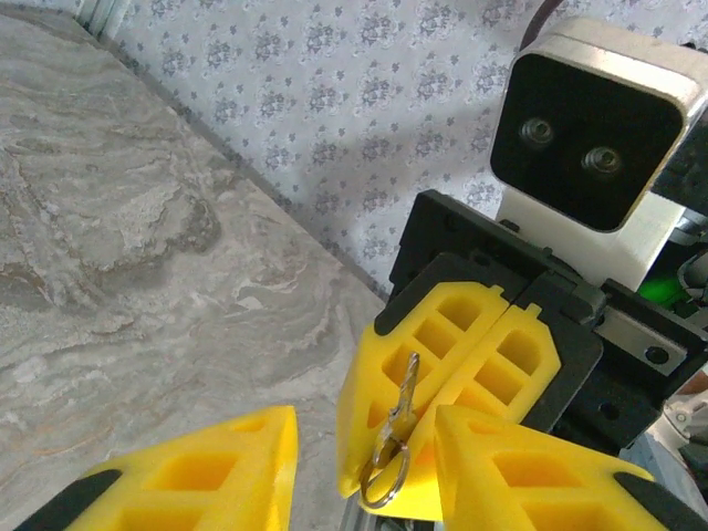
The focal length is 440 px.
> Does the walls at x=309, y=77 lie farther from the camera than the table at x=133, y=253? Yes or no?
Yes.
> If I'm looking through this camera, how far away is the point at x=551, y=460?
Roughly 6.9 cm.
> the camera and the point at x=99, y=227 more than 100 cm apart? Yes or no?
No.
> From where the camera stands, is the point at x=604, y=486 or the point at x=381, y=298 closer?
The point at x=604, y=486.
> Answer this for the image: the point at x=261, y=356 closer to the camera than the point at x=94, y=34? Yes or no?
Yes.
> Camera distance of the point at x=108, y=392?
Roughly 34.2 cm.
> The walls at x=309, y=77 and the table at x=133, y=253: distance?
Roughly 40.5 cm.
